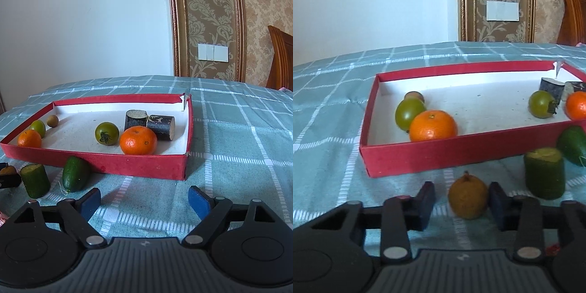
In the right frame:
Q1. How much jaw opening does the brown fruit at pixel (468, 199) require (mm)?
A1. I'd say 29 millimetres.

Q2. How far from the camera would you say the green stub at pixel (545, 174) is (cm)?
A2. Approximately 15.7 centimetres.

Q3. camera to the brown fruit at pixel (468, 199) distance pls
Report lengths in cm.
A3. Close to 14.4 centimetres.

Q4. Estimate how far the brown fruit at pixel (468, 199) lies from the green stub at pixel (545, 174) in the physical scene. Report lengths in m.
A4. Close to 0.059 metres.

